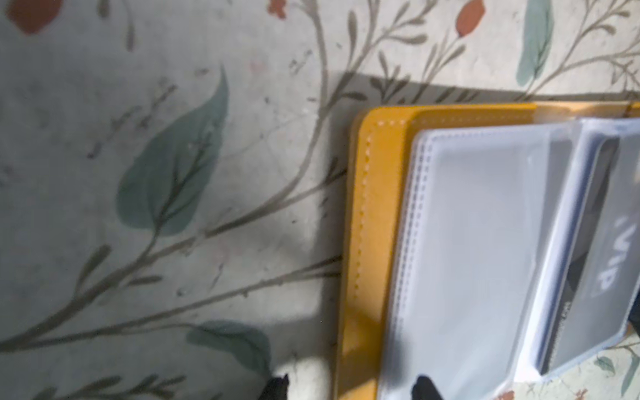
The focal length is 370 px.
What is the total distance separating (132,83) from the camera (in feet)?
0.215

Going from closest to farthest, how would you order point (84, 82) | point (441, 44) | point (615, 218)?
1. point (84, 82)
2. point (441, 44)
3. point (615, 218)

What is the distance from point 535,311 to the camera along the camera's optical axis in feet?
0.396

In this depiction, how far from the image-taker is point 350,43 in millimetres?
76

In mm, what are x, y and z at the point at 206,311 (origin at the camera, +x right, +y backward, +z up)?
(-25, -86, -23)

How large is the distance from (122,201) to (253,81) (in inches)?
1.26

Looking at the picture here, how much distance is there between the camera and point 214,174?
0.249 feet

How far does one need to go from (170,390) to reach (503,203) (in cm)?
9.3

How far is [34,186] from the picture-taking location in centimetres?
6.6

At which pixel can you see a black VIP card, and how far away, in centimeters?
(619, 224), 12.0 centimeters

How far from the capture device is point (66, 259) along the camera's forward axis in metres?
0.072

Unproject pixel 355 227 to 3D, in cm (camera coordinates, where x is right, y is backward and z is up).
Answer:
(0.8, -8.2, -0.6)

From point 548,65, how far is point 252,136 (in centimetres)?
8.5

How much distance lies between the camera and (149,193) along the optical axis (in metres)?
0.073

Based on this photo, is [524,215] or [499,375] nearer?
[524,215]

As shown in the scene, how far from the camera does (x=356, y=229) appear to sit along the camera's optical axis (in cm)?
8.2

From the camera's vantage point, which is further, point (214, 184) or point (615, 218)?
point (615, 218)

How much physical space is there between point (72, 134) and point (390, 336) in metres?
0.079
